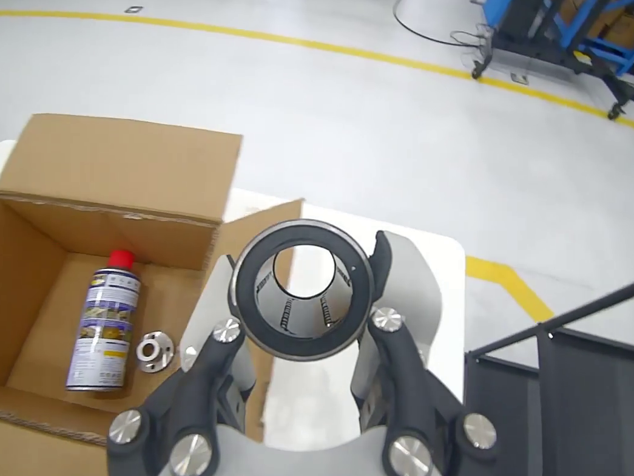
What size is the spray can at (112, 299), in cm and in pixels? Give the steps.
True span ≈ 19.1 cm
Opposite edges: (92, 390), (124, 250)
Span in pixels = √((124 - 92)² + (390 - 250)²) = 144 px
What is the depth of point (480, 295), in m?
1.280
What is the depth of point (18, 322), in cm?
38.9
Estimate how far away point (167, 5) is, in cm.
232.3
